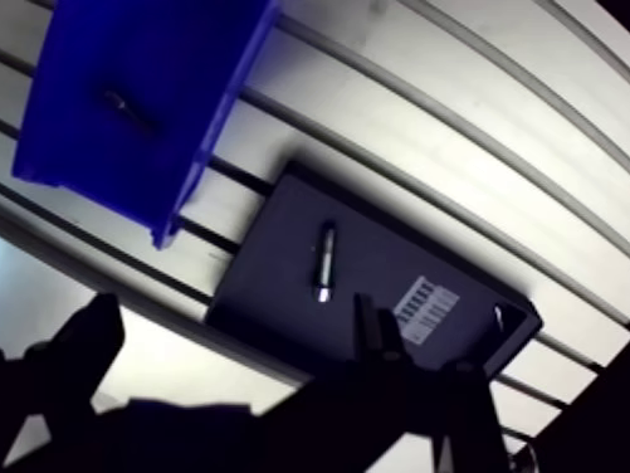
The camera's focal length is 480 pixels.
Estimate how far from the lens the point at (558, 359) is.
Approx. 364 millimetres
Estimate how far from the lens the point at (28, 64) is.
Approx. 286 millimetres
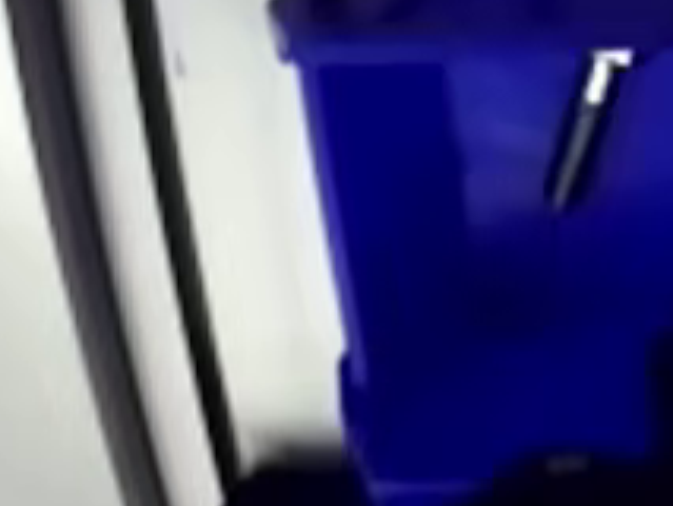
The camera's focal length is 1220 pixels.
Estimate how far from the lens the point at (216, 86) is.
Approx. 299 millimetres
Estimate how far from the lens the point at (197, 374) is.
Approx. 340 millimetres
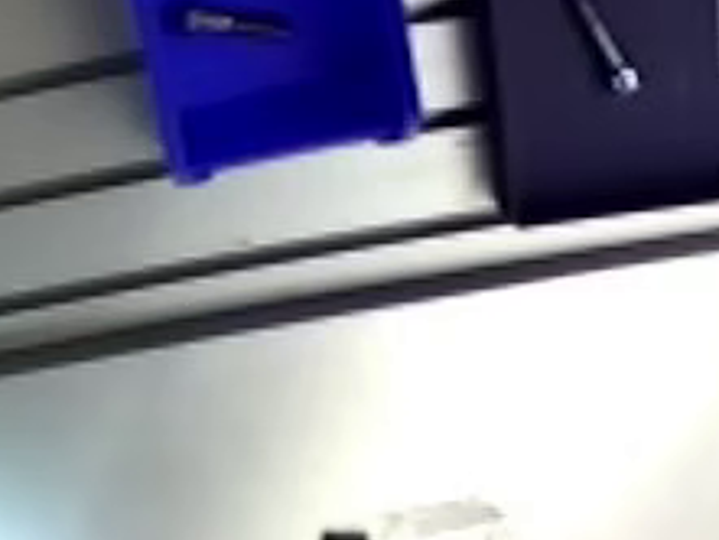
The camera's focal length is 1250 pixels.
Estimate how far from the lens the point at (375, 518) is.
Approx. 613 millimetres
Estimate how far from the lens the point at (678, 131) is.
Approx. 577 millimetres
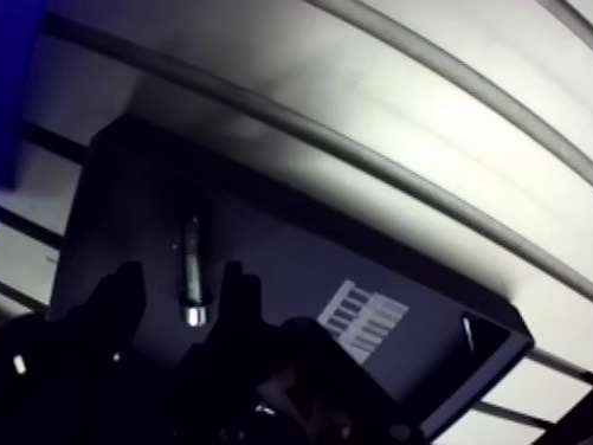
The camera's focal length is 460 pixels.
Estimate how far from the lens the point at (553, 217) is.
Approx. 193 millimetres
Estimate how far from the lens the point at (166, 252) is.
Approx. 195 millimetres
